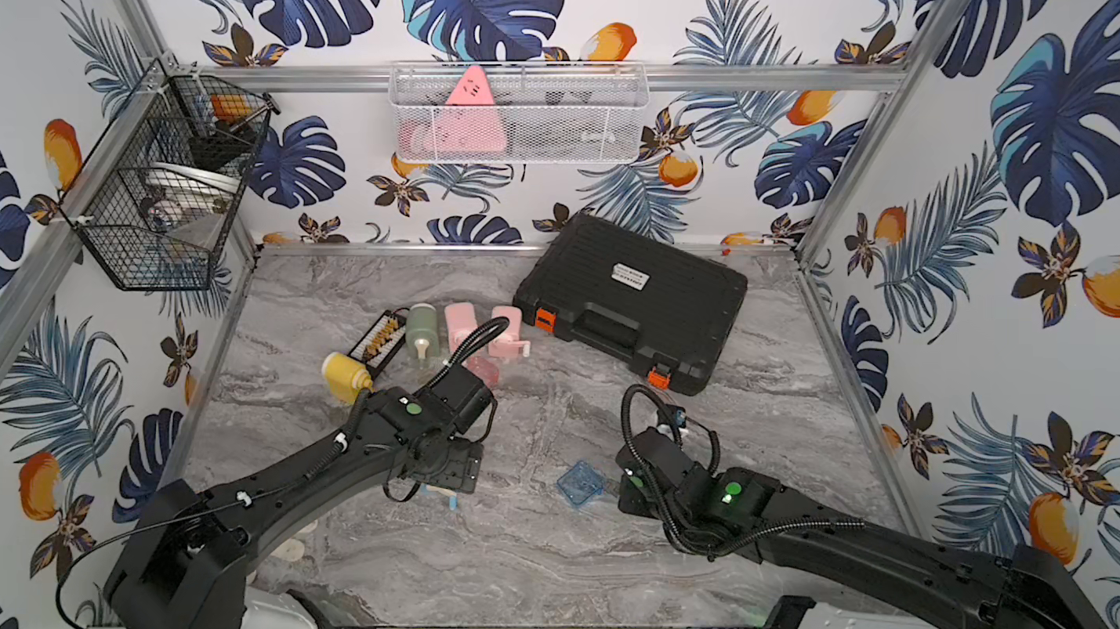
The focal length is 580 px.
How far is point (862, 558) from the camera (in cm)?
49.9
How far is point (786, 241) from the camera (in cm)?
128.6
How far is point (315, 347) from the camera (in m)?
1.091
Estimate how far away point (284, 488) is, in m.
0.483
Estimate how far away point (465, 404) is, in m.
0.676
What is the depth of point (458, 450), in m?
0.765
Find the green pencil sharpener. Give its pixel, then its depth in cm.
(424, 341), 101.9 cm
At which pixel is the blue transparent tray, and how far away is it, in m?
(579, 482), 0.921 m
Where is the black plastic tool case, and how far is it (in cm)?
(686, 312), 104.9 cm
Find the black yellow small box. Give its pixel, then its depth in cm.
(382, 341), 107.3 cm
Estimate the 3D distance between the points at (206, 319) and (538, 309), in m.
0.634
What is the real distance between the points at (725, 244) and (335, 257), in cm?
84.7
